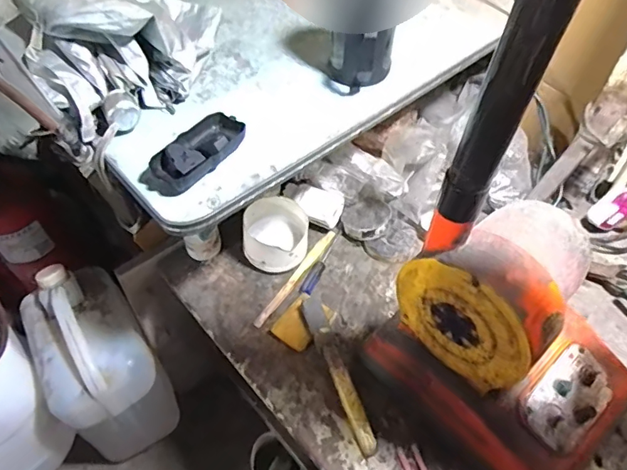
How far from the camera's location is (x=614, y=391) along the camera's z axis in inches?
20.33

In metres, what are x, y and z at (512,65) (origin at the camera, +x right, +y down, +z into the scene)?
(0.117, -0.100, 0.298)

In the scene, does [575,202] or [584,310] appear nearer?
[584,310]

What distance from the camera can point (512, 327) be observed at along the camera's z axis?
1.291ft

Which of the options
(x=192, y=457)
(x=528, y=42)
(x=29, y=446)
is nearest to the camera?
(x=528, y=42)

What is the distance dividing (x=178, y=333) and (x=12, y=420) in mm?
260

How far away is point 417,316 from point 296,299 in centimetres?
19.0

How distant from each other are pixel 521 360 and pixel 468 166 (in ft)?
0.542

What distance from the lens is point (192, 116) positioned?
0.591m

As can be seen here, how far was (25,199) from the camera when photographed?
76.6 cm

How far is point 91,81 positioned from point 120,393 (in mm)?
429

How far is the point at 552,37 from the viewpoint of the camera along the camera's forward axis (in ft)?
0.938

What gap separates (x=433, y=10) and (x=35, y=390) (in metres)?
0.822

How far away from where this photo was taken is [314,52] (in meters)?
0.652

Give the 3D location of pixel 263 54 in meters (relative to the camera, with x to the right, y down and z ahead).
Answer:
(-0.069, -0.246, 0.665)

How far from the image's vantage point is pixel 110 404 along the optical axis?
2.217ft

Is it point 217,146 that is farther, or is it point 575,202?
point 575,202

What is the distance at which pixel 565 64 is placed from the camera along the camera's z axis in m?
0.768

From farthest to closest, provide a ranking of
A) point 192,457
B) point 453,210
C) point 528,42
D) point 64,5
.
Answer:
point 192,457, point 64,5, point 453,210, point 528,42

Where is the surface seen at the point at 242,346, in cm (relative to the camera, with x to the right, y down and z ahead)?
(-8.8, 13.7, 59.9)

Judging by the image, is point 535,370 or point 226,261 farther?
point 226,261

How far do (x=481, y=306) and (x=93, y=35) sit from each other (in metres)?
0.479

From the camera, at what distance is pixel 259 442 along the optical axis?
2.753 ft
